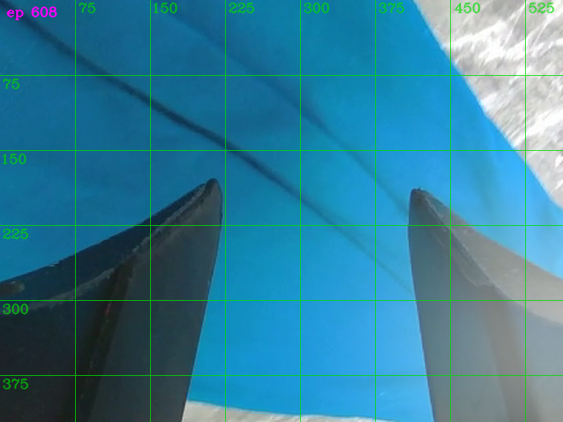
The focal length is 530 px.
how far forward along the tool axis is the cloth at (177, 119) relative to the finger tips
37 mm.
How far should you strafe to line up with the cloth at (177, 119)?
Left 49 mm.
